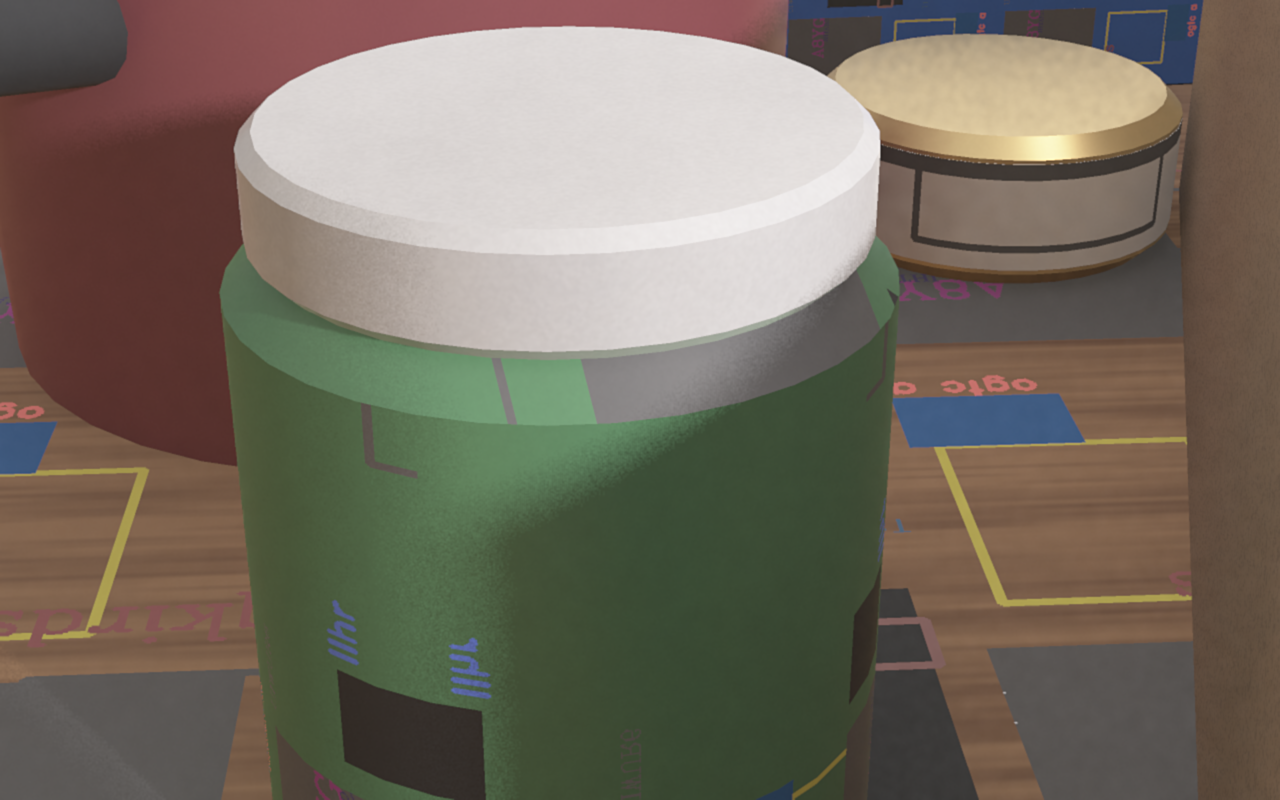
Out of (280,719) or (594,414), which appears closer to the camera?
(594,414)

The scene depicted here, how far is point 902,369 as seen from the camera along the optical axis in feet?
1.36

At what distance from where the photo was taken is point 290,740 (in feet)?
0.82

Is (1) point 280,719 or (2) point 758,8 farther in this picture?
(2) point 758,8

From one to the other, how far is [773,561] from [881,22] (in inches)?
14.07

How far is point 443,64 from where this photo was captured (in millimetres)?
255

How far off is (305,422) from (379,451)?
0.01 meters

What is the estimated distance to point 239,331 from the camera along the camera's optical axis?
0.754 ft

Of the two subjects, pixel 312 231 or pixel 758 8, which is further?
pixel 758 8

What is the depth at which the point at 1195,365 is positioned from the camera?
0.38 meters

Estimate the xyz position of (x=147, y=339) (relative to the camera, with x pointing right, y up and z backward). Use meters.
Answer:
(-0.091, 0.011, -0.370)

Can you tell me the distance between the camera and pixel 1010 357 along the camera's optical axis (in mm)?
418

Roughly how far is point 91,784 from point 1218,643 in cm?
16.3

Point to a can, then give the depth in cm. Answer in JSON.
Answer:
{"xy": [1016, 155], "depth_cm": 43.5}

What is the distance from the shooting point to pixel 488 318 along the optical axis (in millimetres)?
209

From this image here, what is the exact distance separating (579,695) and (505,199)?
0.186ft

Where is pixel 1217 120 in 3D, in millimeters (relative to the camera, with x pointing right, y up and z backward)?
(113, 55, -392)

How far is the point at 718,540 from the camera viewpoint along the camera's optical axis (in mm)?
221
